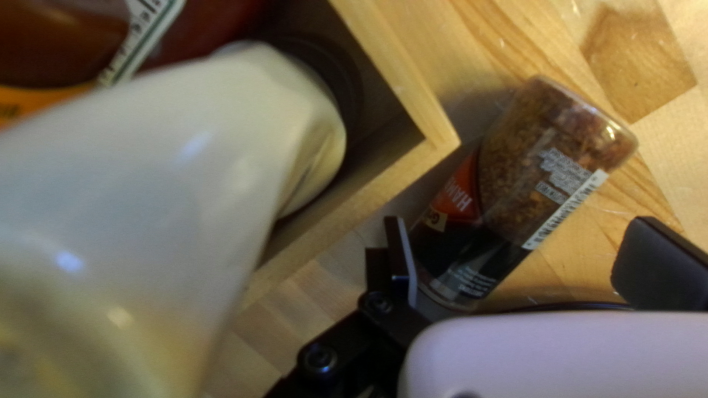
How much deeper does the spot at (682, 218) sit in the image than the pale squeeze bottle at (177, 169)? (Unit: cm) Around 13.3 centimeters.
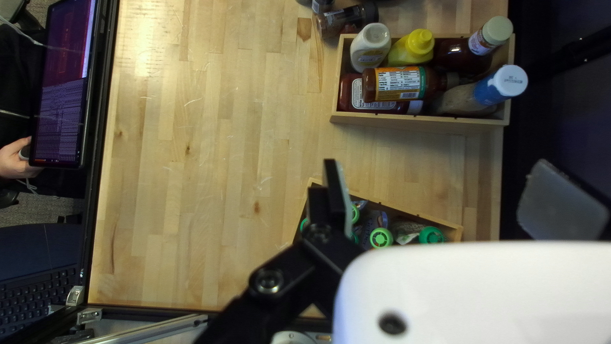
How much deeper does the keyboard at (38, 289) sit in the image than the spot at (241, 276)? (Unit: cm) Around 17.3 centimeters.
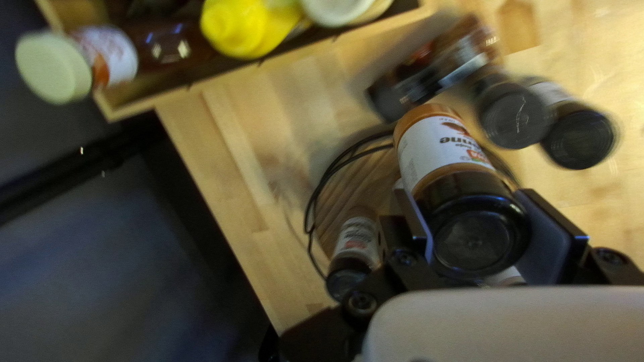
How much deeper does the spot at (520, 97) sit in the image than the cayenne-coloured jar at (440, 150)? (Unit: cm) Around 6.5 centimeters.
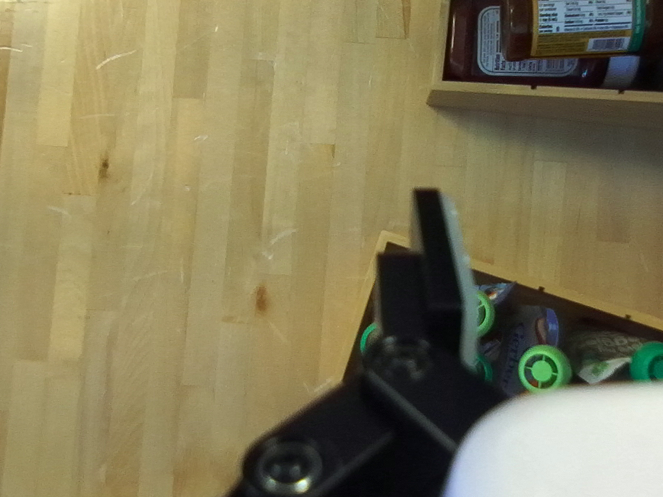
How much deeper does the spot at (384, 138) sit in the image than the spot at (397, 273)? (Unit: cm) Around 49.4 centimeters.
